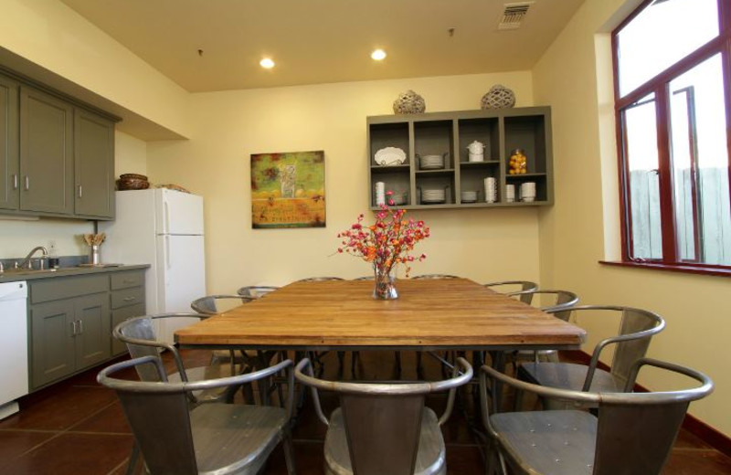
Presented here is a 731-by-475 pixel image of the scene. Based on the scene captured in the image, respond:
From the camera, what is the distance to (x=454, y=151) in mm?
3508

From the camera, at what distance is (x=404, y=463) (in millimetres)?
833

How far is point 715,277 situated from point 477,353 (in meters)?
1.32

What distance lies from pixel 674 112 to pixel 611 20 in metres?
0.96

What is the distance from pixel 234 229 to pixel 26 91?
6.96 feet

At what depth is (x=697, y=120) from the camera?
6.48 ft

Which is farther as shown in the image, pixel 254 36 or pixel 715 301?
pixel 254 36

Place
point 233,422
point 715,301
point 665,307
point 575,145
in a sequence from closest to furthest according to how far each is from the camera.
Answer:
point 233,422
point 715,301
point 665,307
point 575,145

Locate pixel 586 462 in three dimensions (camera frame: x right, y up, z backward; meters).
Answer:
(0.68, -0.70, -1.01)

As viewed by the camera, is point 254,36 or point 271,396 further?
point 254,36

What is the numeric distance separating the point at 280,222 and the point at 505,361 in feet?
9.72

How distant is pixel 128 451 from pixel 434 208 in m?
3.20

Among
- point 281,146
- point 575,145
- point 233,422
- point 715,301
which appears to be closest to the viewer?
point 233,422

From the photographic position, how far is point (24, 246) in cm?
285

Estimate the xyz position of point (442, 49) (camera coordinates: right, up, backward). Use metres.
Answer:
(0.80, 1.94, -3.36)

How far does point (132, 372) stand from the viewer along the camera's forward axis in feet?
9.63

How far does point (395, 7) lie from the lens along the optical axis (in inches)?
109

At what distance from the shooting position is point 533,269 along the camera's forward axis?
3.79 metres

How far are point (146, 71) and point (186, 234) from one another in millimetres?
1769

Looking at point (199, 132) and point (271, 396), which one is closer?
point (271, 396)

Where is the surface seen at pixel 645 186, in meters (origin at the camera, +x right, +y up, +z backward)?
(2.06, 0.37, -2.39)

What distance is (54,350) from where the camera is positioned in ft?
8.18

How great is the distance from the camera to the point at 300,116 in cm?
404
